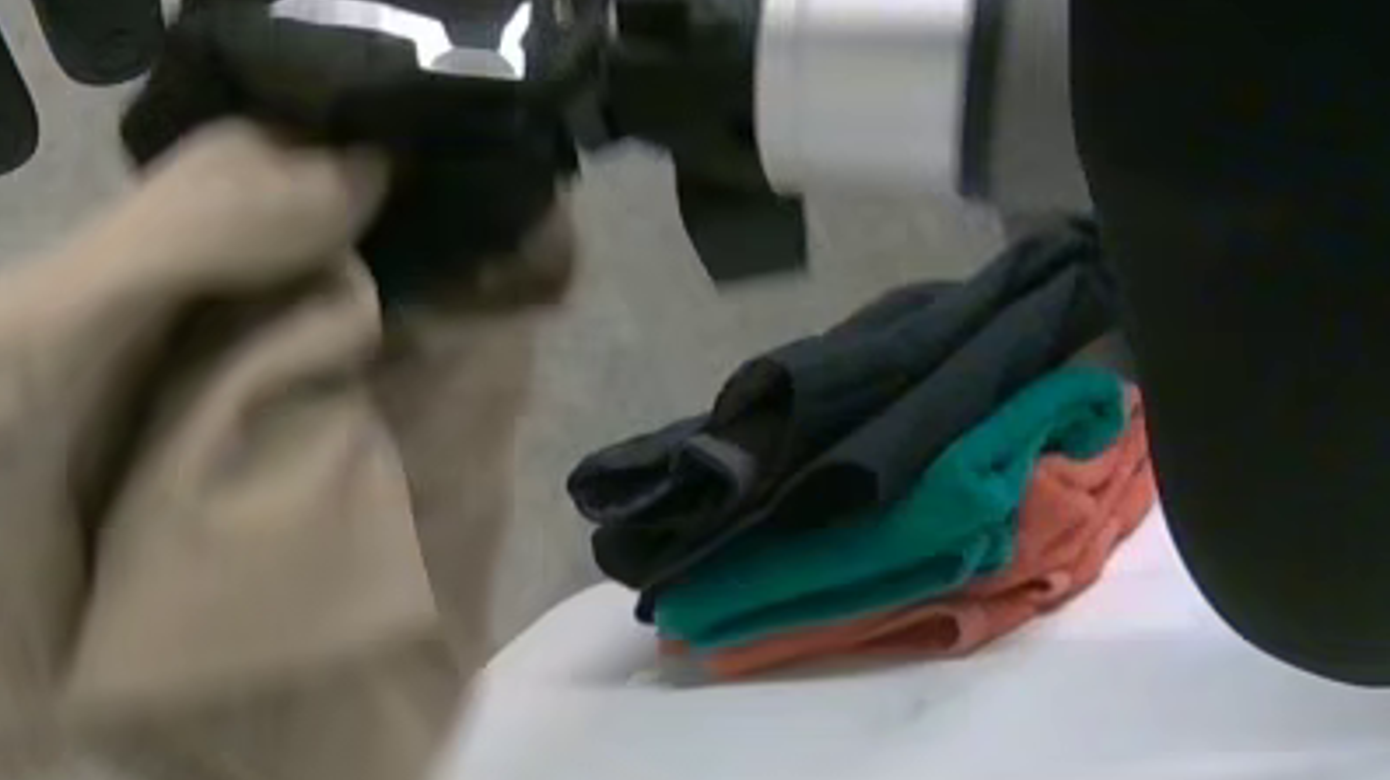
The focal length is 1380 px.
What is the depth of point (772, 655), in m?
0.689
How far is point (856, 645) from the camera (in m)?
0.661
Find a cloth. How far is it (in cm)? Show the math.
Location: (831, 421)
Edges: (817, 337), (895, 497)
Apparent span = √((895 - 817)² + (497 - 337)²) = 178 px
Real span ≈ 7.9 cm
Distance from the camera = focal length · real span / apparent span = 1380 · 7.9 / 178 = 61.2 cm
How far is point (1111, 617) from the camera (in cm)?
59.1
